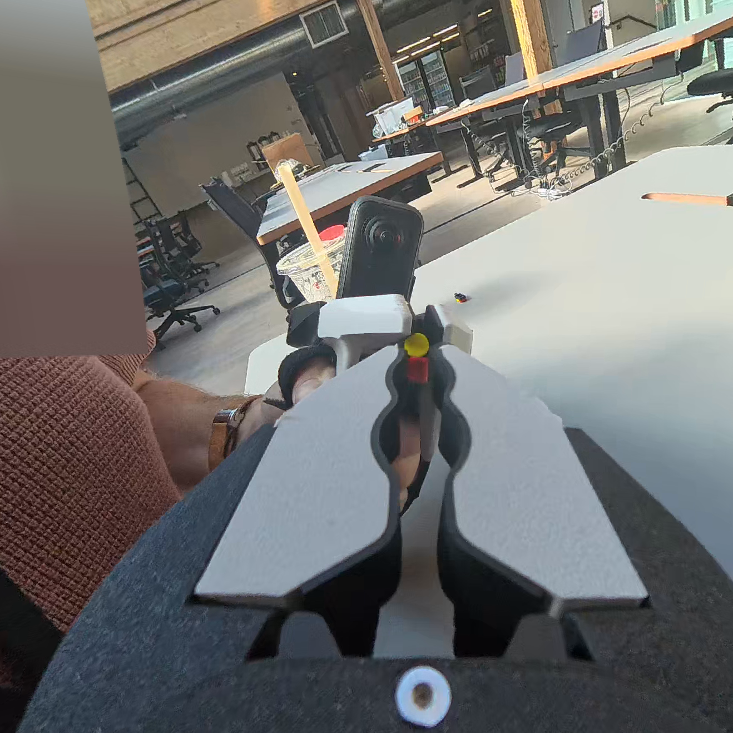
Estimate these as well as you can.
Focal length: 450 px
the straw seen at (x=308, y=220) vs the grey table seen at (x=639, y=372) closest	the grey table
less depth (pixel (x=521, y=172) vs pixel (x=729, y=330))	pixel (x=729, y=330)
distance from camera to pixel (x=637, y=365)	30cm
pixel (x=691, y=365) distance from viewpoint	28cm
